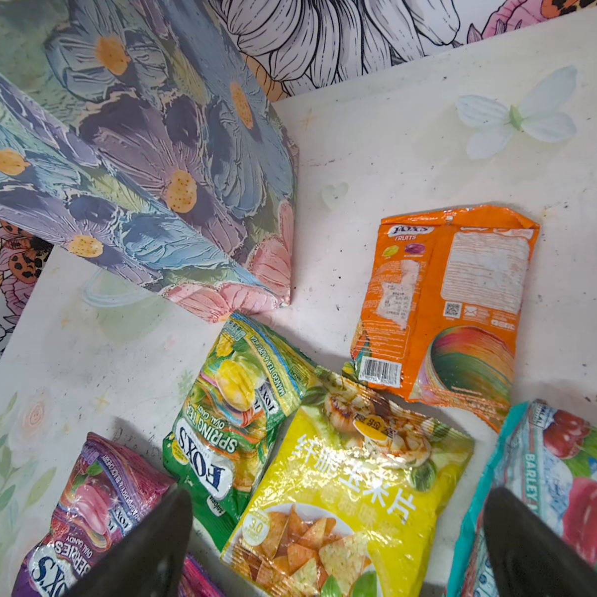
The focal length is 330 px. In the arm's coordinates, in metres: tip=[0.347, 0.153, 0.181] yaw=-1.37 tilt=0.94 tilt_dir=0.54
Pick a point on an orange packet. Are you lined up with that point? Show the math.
Orange packet: pixel (435, 337)
Going straight down, the gripper lands at: (433, 483)
Gap right in the image ≈ 0.011 m
Gap up in the image ≈ 0.090 m
Image right, in the arm's axes = (cos(yaw), sin(yaw)) = (cos(-1.37), sin(-1.37)) = (0.199, -0.980)
Image up, in the arm's axes = (-sin(yaw), cos(yaw)) = (0.980, 0.199)
Move = gap right * image right + gap up * image up = 0.011 * (0.199, -0.980) + 0.090 * (0.980, 0.199) = (0.090, 0.007) m
New position = tip + move = (0.347, 0.153) + (0.090, 0.007) = (0.437, 0.160) m
Length of the move = sqrt(0.090^2 + 0.007^2) = 0.090 m
Lined up (within 0.02 m)? 0.090 >= 0.02, so no
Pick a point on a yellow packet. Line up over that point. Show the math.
Yellow packet: pixel (333, 533)
Going straight down, the gripper lands at: (433, 483)
Gap right in the image ≈ -0.069 m
Gap up in the image ≈ -0.030 m
Image right, in the arm's axes = (cos(yaw), sin(yaw)) = (cos(-1.37), sin(-1.37)) = (0.199, -0.980)
Image up, in the arm's axes = (-sin(yaw), cos(yaw)) = (0.980, 0.199)
Move = gap right * image right + gap up * image up = -0.069 * (0.199, -0.980) + (-0.030) * (0.980, 0.199) = (-0.043, 0.062) m
New position = tip + move = (0.347, 0.153) + (-0.043, 0.062) = (0.304, 0.215) m
Length of the move = sqrt((-0.043)^2 + 0.062^2) = 0.075 m
Lined up before the move (within 0.02 m)? 0.075 >= 0.02, so no
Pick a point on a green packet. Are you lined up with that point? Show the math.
Green packet: pixel (256, 378)
Going straight down, the gripper lands at: (433, 483)
Gap right in the image ≈ -0.143 m
Gap up in the image ≈ 0.074 m
Image right, in the arm's axes = (cos(yaw), sin(yaw)) = (cos(-1.37), sin(-1.37)) = (0.199, -0.980)
Image up, in the arm's axes = (-sin(yaw), cos(yaw)) = (0.980, 0.199)
Move = gap right * image right + gap up * image up = -0.143 * (0.199, -0.980) + 0.074 * (0.980, 0.199) = (0.044, 0.155) m
New position = tip + move = (0.347, 0.153) + (0.044, 0.155) = (0.391, 0.308) m
Length of the move = sqrt(0.044^2 + 0.155^2) = 0.161 m
Lined up (within 0.02 m)? 0.161 >= 0.02, so no
